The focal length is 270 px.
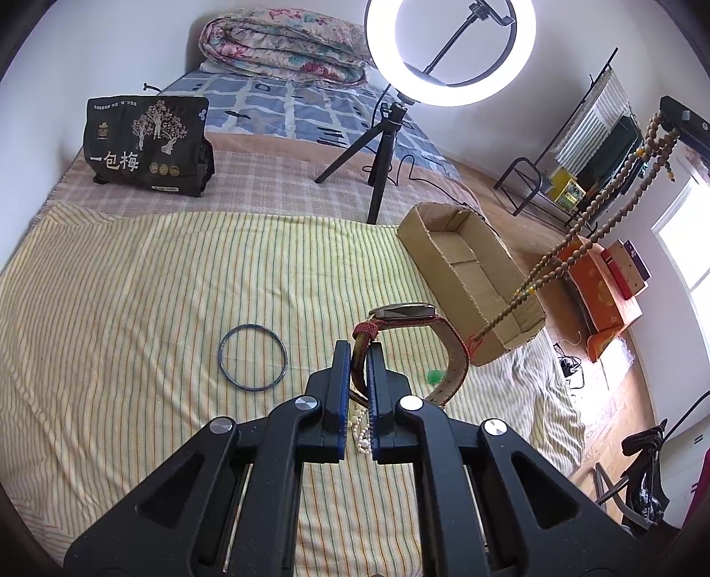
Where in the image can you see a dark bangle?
(253, 357)

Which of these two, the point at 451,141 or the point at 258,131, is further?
the point at 451,141

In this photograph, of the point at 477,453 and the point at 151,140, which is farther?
the point at 151,140

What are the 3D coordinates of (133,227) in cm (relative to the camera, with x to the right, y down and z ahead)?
(-28.9, -6.9, 26.4)

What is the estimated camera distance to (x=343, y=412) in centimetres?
7.5

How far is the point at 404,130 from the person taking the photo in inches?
35.81

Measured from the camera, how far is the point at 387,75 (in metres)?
0.271

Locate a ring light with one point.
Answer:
(448, 53)

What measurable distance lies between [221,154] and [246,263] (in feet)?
0.849

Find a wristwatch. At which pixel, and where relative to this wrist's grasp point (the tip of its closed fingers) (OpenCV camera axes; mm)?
(406, 313), offset (23, -20, -11)

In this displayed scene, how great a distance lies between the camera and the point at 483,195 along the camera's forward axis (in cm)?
166.1

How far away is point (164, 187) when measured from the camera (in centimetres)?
31.0

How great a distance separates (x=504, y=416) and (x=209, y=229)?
47.6cm

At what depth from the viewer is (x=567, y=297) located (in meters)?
1.348

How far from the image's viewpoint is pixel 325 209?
1.389ft

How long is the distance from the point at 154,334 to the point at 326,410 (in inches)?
9.44

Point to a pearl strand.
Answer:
(362,433)

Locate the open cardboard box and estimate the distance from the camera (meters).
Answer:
[471, 266], 0.469 meters

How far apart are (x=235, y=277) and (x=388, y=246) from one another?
235 mm

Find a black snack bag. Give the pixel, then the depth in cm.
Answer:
(149, 144), 26.1 cm

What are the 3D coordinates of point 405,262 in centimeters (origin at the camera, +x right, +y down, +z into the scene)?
(7.6, -2.7, 41.5)

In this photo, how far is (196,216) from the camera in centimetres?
31.6

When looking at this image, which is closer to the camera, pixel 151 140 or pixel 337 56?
pixel 151 140
